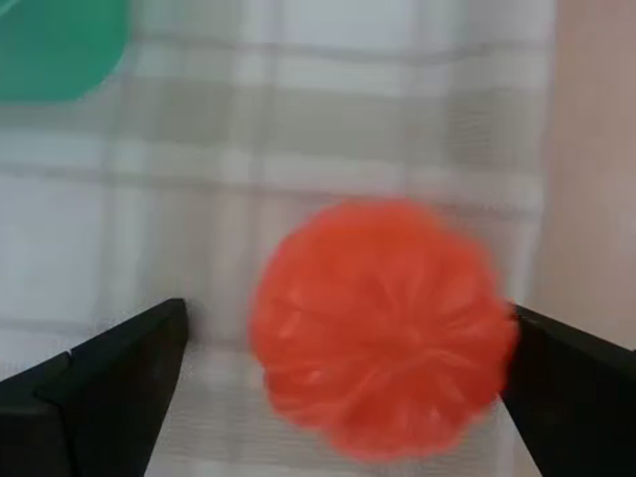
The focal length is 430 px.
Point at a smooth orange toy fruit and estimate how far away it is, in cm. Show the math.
Position in the image: (382, 330)
Edge pixels: (322, 434), (443, 226)
Span in pixels = sqrt((443 - 322)^2 + (434 - 226)^2) = 241 px
Physical span: about 4.3 cm
Distance = focal length * physical span / span in pixels = 430 * 4.3 / 241 = 7.7 cm
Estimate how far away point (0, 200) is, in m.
0.11
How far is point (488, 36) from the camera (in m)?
0.10
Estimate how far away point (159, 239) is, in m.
0.11
